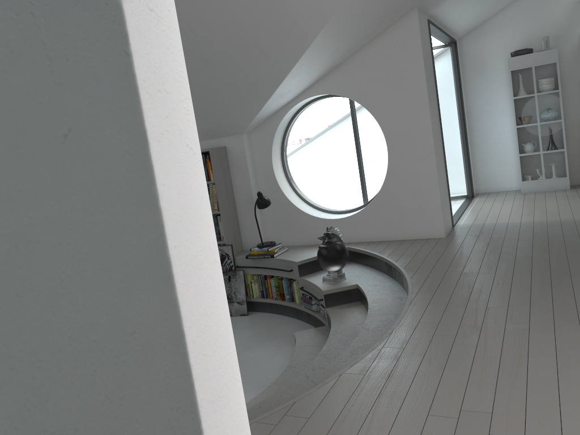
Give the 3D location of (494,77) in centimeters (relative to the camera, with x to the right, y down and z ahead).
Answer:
(315, -192, 772)

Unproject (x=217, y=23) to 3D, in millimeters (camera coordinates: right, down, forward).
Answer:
(-644, -1583, 4441)

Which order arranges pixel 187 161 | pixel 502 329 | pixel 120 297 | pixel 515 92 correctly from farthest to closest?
pixel 515 92 > pixel 502 329 > pixel 187 161 > pixel 120 297

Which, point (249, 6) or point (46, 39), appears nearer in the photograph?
point (46, 39)

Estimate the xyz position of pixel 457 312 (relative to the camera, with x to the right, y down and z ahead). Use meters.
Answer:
(1.11, 0.73, 3.33)

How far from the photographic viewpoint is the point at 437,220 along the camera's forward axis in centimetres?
548

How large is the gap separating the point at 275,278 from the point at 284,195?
1047 mm

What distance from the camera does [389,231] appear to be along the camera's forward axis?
18.8ft

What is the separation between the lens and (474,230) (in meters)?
5.60

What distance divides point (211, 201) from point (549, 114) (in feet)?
84.0

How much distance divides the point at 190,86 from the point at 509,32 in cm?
502

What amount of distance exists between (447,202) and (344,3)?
2703mm

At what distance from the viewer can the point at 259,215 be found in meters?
6.39

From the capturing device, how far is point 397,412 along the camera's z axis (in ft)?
7.50

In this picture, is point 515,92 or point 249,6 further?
point 515,92

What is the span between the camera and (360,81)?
18.3 ft

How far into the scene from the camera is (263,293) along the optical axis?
6072mm

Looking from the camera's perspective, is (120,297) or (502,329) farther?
(502,329)

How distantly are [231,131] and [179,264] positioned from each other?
209 inches

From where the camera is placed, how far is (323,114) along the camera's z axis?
3744 cm

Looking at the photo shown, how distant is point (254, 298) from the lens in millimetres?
6127

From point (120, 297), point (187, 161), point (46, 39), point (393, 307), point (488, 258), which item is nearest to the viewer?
point (46, 39)

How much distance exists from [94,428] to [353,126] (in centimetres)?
2320
